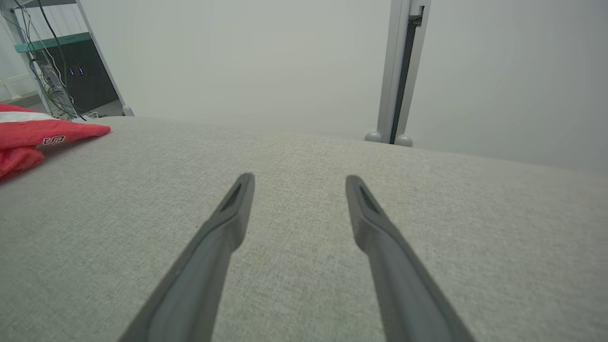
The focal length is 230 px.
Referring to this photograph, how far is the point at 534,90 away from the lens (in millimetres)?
401

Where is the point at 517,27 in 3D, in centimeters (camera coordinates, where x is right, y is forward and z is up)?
(35.6, 36.6, 23.5)

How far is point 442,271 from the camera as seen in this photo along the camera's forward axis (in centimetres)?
13.6

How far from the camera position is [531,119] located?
1.395 ft

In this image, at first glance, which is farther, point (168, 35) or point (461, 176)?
point (168, 35)

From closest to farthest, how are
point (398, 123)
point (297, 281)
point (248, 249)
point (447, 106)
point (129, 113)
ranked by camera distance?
point (297, 281) < point (248, 249) < point (447, 106) < point (398, 123) < point (129, 113)

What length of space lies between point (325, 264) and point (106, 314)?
0.130 metres

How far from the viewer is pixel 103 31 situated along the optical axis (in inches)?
29.61

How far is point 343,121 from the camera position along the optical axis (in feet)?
1.932

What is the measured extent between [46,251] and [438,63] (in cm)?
59.8

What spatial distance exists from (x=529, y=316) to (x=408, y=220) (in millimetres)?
81

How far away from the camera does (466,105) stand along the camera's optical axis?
461mm

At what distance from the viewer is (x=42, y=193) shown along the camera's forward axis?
0.233 metres

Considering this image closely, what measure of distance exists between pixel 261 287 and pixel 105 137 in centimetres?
37.9

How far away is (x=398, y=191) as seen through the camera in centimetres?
20.1

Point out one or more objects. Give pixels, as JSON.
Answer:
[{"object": "garment", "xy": [33, 137]}]

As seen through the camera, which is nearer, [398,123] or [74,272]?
[74,272]

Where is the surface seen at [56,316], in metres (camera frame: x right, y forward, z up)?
(-0.146, 0.127, -0.088)
